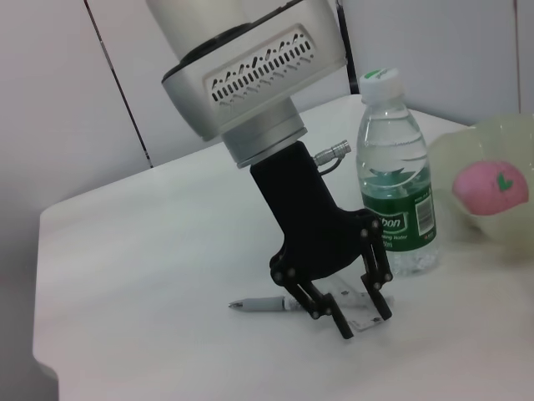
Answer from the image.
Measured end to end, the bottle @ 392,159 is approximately 182 mm.
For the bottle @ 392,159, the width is 58 mm.
